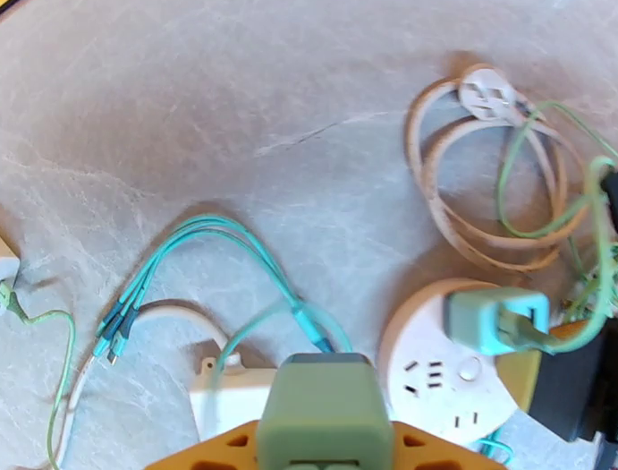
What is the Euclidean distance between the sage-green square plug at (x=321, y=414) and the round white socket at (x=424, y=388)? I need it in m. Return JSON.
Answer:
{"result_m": 0.150}
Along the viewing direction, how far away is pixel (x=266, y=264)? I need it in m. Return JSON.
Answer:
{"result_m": 0.212}
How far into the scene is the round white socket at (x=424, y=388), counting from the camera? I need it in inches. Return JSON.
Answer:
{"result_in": 7.4}
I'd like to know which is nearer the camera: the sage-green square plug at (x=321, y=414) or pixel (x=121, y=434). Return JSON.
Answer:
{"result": "sage-green square plug at (x=321, y=414)"}
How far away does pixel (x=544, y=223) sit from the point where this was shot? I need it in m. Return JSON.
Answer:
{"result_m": 0.224}
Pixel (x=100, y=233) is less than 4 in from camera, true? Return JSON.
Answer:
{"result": false}
